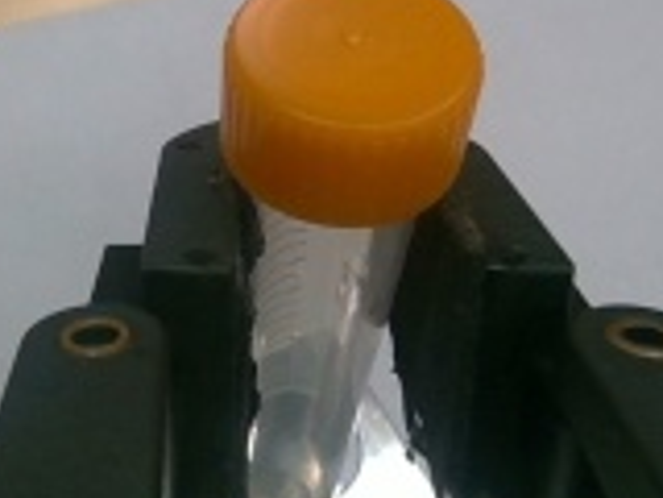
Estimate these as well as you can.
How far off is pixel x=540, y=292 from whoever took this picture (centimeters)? 8.2 centimeters
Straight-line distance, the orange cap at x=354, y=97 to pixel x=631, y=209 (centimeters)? 20.8 centimeters
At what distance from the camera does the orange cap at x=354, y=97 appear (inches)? 3.2 inches
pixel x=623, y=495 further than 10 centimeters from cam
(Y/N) N
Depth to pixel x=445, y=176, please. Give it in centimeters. 8.8 centimeters
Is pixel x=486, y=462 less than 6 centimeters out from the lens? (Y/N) N
